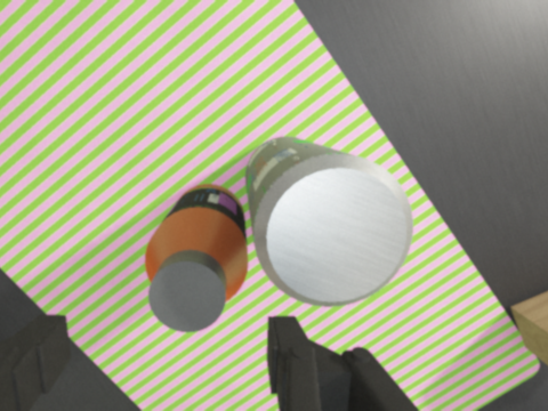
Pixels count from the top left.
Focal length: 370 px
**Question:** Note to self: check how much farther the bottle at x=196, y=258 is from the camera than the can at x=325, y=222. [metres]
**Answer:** approximately 0.022 metres

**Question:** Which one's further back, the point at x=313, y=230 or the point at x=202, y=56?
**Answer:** the point at x=202, y=56

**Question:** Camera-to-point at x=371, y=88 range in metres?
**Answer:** approximately 0.247 metres

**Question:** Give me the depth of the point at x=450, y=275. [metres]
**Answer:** approximately 0.281 metres

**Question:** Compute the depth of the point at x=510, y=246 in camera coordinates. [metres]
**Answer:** approximately 0.281 metres

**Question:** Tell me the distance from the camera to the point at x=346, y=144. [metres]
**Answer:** approximately 0.252 metres

